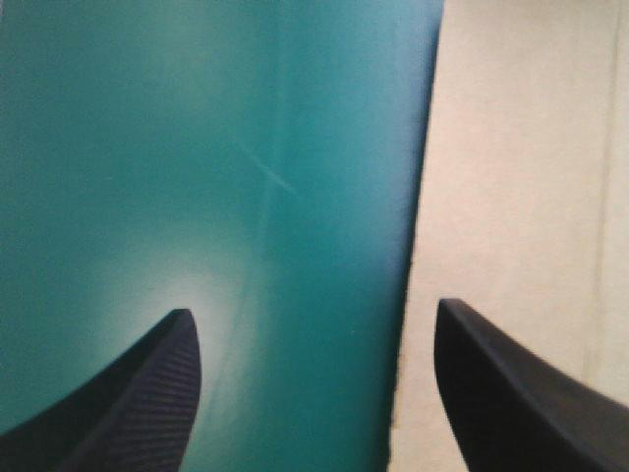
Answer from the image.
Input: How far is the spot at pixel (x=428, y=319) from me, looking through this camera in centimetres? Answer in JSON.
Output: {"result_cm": 26.7}
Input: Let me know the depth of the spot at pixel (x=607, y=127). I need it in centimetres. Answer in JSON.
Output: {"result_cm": 26.6}
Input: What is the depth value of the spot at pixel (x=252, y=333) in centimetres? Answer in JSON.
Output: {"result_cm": 28.2}
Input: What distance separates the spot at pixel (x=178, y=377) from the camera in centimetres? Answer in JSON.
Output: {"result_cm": 10.2}
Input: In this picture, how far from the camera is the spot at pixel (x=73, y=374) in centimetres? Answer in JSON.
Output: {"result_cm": 24.9}
